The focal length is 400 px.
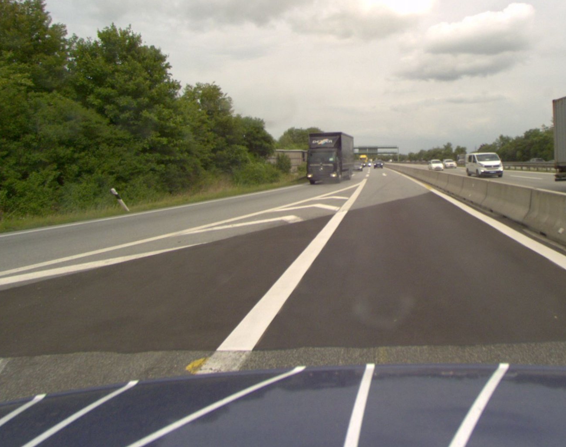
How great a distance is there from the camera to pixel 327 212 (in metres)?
13.0

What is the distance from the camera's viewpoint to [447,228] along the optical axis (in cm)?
861

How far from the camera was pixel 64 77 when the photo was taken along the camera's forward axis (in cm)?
2084

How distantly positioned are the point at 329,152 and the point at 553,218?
23402mm

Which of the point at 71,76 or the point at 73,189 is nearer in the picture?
the point at 73,189

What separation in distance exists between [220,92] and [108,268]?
26.6 meters

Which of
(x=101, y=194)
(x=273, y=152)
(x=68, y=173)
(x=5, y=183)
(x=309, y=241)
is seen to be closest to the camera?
(x=309, y=241)

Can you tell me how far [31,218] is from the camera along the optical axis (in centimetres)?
1725

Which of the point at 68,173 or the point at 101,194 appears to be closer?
the point at 68,173

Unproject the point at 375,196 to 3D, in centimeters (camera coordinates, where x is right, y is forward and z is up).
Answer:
(414, 1684, 113)

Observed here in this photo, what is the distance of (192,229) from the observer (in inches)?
460

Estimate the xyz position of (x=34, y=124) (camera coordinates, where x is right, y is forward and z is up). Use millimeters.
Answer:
(-9475, 17899, 4093)

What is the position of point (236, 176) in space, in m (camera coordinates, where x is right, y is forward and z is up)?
(-3.11, 31.17, 3.62)

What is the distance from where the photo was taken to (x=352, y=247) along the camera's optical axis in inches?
302

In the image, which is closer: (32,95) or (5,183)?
(5,183)

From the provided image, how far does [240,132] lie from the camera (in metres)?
32.4

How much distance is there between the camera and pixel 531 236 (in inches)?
276

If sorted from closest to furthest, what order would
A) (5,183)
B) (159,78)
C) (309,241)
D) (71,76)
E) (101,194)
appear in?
1. (309,241)
2. (5,183)
3. (101,194)
4. (159,78)
5. (71,76)

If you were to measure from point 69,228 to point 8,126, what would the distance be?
623 cm

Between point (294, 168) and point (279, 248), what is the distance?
36.3 m

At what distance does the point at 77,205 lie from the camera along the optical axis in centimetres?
1860

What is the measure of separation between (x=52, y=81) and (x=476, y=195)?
1979cm

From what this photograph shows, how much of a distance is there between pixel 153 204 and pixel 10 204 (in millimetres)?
4663
